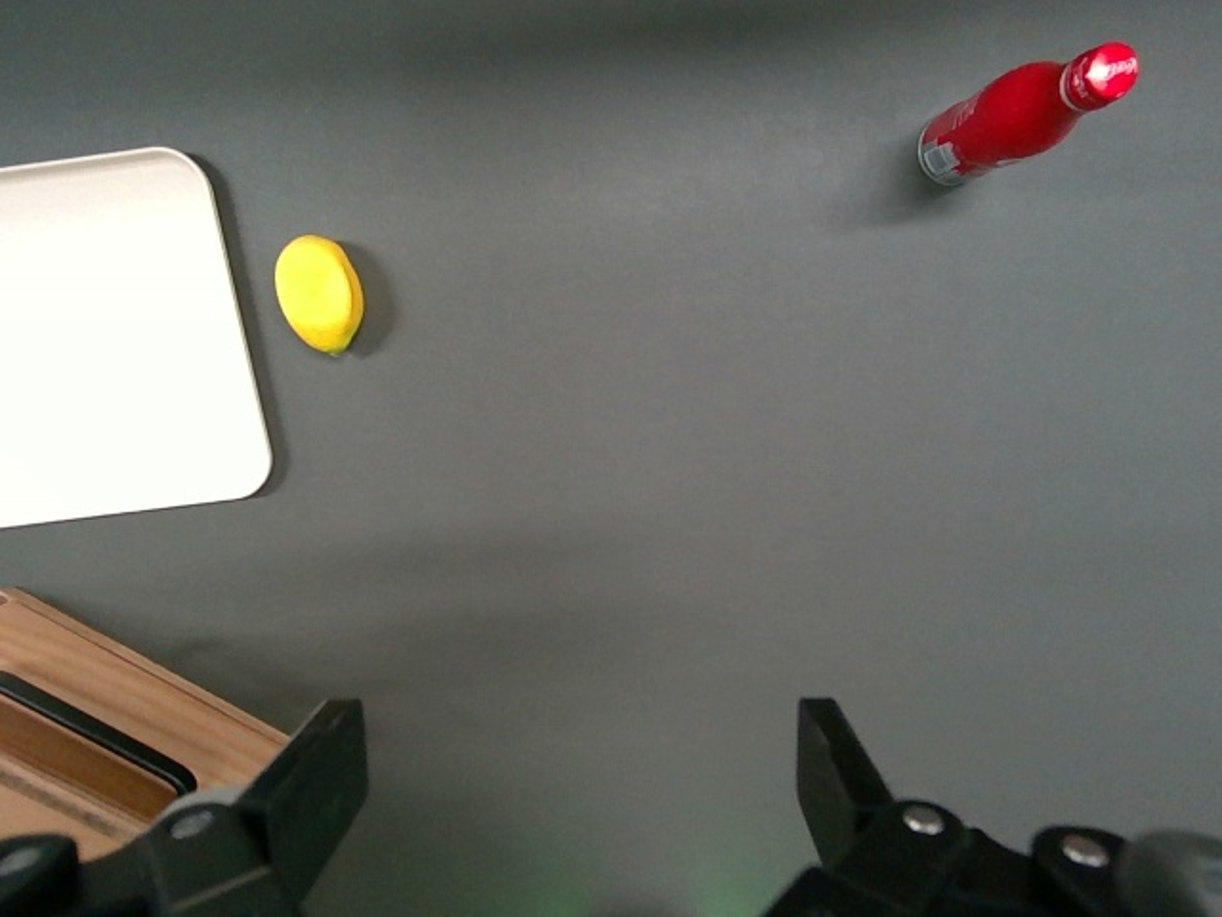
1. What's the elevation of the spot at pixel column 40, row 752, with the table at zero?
13.5 cm
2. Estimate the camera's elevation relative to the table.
58.3 cm
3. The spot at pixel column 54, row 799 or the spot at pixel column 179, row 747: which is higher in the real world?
the spot at pixel column 54, row 799
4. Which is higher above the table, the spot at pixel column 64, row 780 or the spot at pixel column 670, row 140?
the spot at pixel column 64, row 780
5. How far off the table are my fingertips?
44.2 cm
